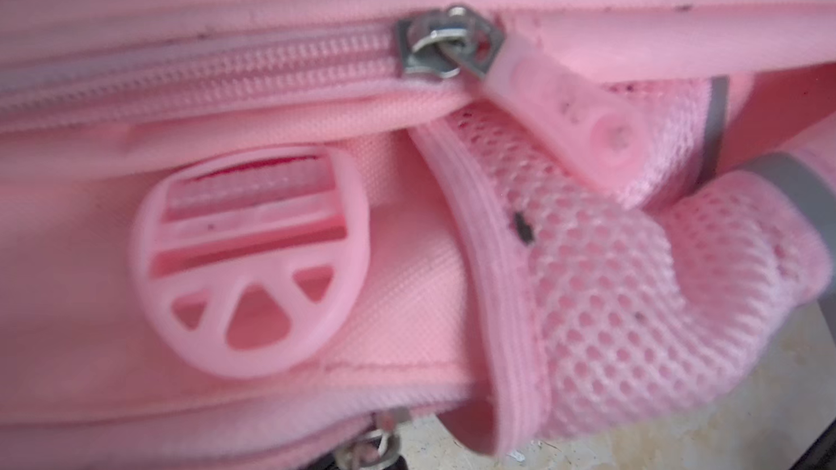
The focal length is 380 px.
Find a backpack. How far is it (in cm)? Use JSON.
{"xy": [243, 200], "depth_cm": 6.8}
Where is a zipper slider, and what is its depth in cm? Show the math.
Location: (591, 127)
Endpoints: (406, 19), (643, 165)
Apparent size = sqrt((643 - 406)^2 + (165 - 19)^2) = 278 px
Actual size: about 4.8 cm
Depth = focal length * actual size / apparent size = 380 * 4.8 / 278 = 6.6 cm
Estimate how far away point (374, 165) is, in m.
0.073
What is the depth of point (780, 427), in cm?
35.7
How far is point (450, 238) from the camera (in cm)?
6.5
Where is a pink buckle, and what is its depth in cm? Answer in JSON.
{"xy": [250, 240], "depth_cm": 6.6}
